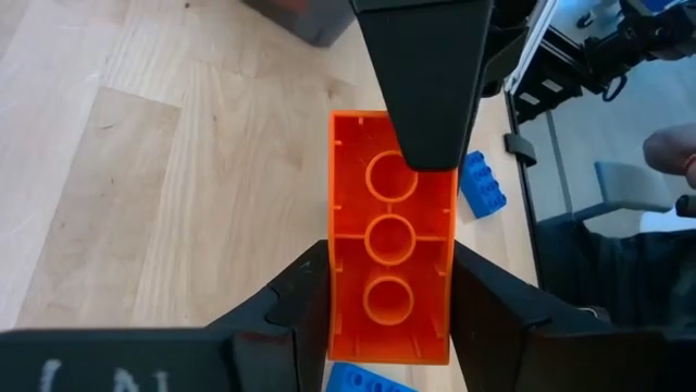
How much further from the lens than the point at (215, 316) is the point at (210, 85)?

That's about 4.6 cm.

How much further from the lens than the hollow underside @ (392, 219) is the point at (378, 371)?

That's about 16.1 cm.

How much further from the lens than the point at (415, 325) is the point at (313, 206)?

That's about 17.6 cm.

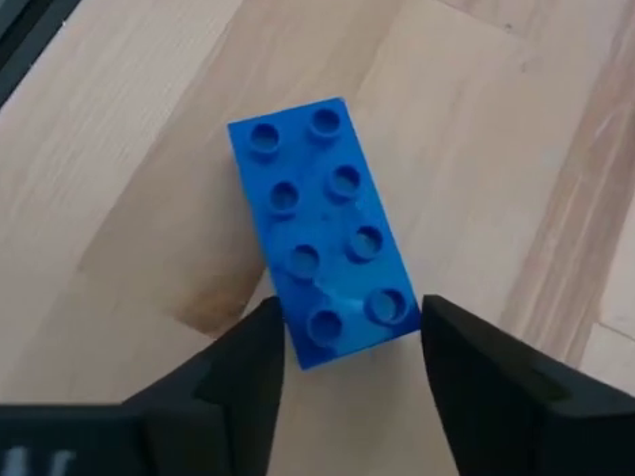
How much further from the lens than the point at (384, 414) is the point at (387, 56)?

That's about 2.7 cm.

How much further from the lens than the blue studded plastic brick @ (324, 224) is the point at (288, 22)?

That's about 3.9 cm.

